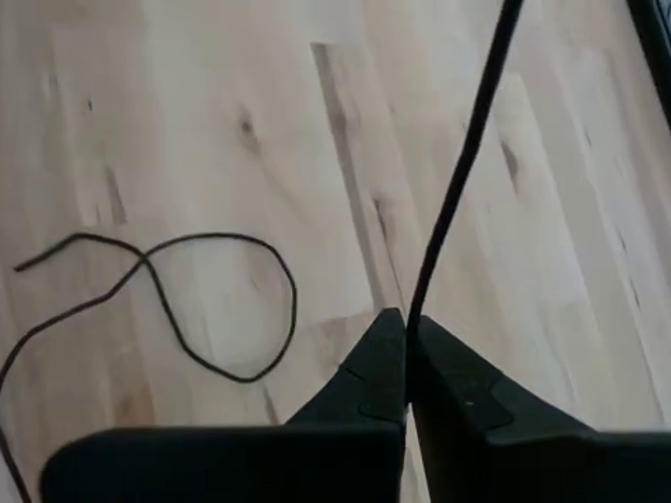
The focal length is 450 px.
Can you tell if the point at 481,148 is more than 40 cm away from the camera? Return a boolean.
False

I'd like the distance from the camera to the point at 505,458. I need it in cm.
I'd estimate 5.0 cm.

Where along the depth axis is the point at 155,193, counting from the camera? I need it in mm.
221 mm, roughly.

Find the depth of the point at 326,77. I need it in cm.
Estimated at 27.1 cm.

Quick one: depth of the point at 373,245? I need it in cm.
Maybe 26.0 cm.

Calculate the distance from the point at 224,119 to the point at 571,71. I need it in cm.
They're about 29.6 cm apart.

